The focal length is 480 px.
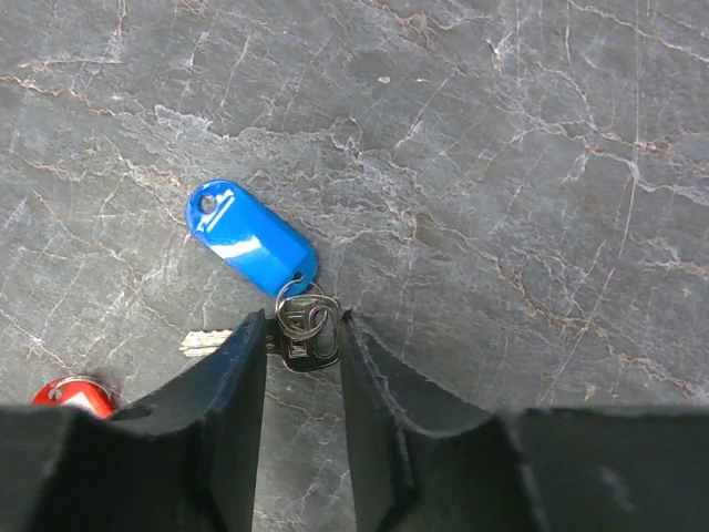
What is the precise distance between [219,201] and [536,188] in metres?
0.10

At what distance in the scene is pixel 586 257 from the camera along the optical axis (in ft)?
0.53

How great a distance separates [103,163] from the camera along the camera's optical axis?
155 mm

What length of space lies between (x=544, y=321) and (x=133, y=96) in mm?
155

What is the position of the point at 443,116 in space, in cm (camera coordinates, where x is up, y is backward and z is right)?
(4.9, -16.1, 2.9)

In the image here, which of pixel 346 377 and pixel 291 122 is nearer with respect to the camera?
pixel 346 377

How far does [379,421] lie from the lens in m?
0.07

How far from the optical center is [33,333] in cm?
15.2

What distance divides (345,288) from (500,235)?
0.05m

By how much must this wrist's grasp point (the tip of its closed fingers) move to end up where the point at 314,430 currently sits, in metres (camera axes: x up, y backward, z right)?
(-0.036, -0.007, 0.003)

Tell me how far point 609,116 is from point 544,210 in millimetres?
37

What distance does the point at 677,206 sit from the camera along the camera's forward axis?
0.535ft

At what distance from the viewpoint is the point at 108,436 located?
3.6 cm

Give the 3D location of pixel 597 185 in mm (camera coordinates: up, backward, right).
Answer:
(26, -162, 78)

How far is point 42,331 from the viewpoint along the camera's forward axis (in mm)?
152

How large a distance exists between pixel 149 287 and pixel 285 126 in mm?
70

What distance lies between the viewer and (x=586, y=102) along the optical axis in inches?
6.41

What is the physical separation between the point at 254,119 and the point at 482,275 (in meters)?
0.09

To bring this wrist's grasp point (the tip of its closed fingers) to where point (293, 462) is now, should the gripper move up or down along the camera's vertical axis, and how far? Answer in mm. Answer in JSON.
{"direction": "down", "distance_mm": 47}

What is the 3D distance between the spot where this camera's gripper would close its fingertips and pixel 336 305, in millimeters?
13

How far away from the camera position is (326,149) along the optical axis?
0.16 meters

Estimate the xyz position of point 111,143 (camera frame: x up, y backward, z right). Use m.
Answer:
(0.042, -0.155, -0.083)

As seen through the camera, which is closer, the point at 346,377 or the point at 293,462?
the point at 346,377

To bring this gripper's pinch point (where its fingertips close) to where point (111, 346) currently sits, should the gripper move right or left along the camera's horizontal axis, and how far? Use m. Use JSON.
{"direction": "left", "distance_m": 0.065}
